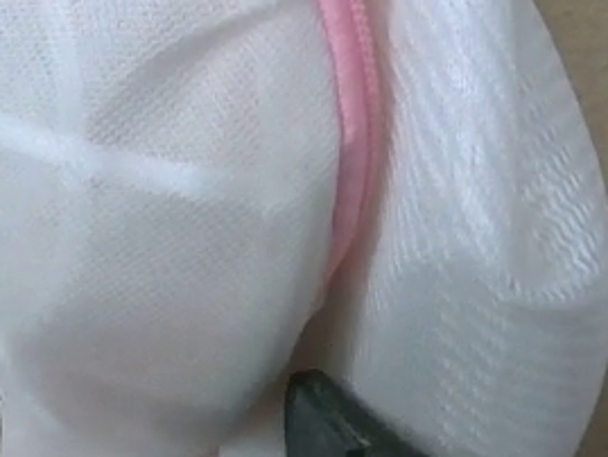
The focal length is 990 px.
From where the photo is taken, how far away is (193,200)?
12.2cm

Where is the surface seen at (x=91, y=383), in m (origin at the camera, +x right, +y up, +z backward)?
(-0.031, -0.023, -0.140)

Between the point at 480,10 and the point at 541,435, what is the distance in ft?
0.17

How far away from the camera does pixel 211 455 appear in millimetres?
148

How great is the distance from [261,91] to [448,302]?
3.3cm

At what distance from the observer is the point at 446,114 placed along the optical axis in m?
0.12

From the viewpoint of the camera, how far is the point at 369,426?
0.12 metres

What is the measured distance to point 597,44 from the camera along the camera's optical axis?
0.450ft

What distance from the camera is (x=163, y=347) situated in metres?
0.13

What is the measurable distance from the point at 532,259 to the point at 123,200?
0.163 ft

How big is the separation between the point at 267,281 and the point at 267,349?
0.037 feet

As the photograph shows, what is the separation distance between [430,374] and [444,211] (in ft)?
0.07

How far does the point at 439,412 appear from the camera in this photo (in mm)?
122

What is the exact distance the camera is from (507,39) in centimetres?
11.9

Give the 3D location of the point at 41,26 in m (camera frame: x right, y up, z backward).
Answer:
(-0.034, 0.026, -0.126)

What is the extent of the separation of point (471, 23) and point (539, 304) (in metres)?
0.03

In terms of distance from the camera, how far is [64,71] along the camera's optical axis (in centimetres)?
12.4

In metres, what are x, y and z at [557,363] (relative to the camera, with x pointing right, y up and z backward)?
(0.029, -0.016, -0.122)
